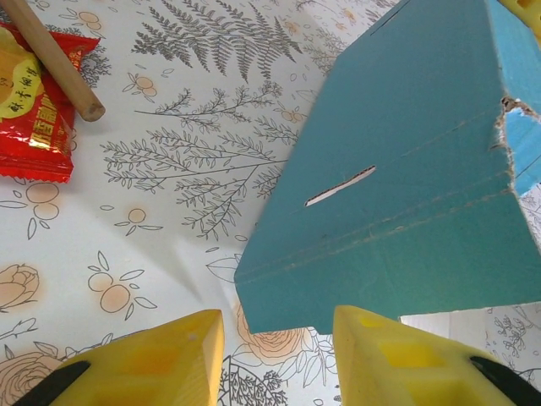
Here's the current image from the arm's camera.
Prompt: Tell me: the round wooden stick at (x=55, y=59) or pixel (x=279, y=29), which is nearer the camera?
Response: The round wooden stick at (x=55, y=59)

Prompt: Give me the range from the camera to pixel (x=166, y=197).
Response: ~181 millimeters

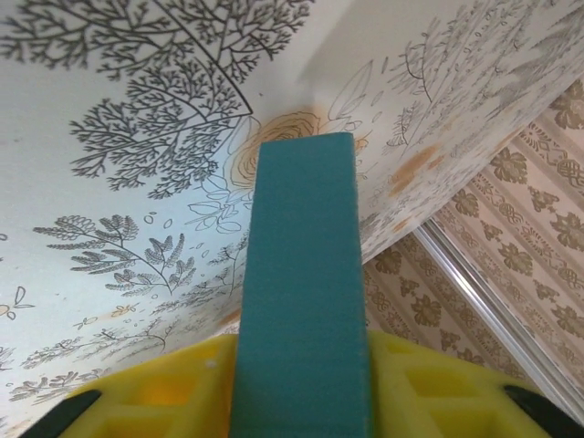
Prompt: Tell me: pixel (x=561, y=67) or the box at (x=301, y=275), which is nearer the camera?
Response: The box at (x=301, y=275)

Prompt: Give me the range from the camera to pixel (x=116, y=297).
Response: ~154 millimeters

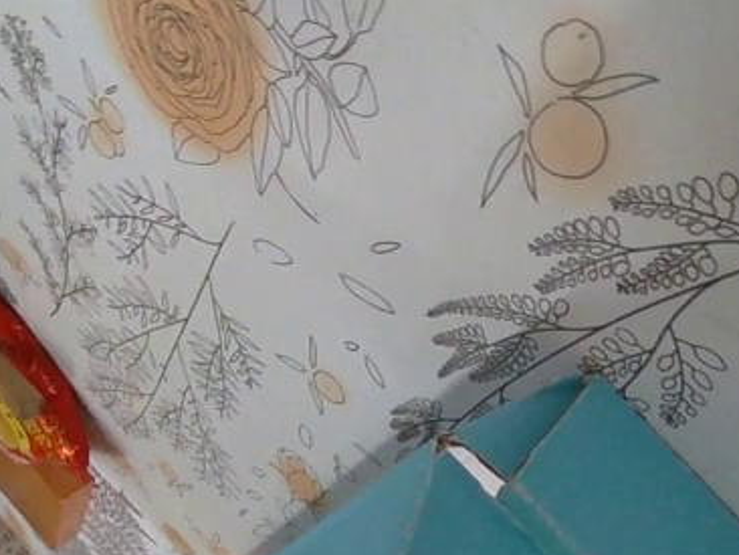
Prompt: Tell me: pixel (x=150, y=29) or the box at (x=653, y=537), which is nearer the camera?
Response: The box at (x=653, y=537)

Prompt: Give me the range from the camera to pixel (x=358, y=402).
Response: ~171 millimeters

